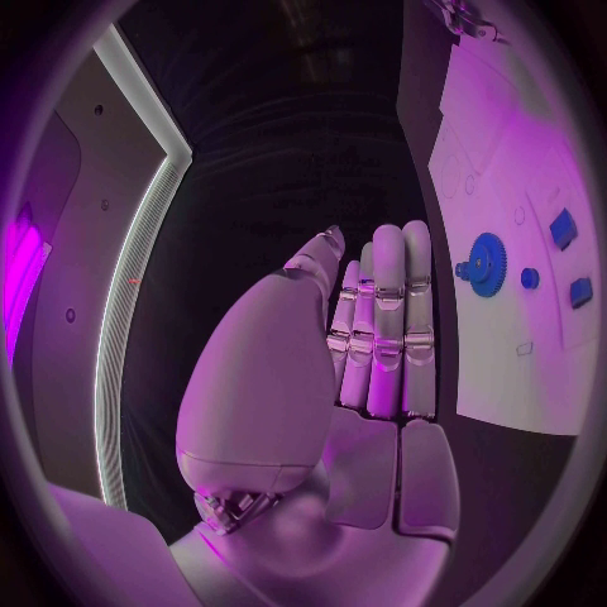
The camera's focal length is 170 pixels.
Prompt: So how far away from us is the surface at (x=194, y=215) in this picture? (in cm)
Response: 102.5cm.

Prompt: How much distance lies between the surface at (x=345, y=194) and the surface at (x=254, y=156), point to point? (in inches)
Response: 27.7in.

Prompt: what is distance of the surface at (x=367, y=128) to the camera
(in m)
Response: 0.778m.

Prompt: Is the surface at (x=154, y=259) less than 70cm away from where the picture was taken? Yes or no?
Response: No.

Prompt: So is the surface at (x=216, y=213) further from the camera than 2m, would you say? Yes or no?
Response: No.

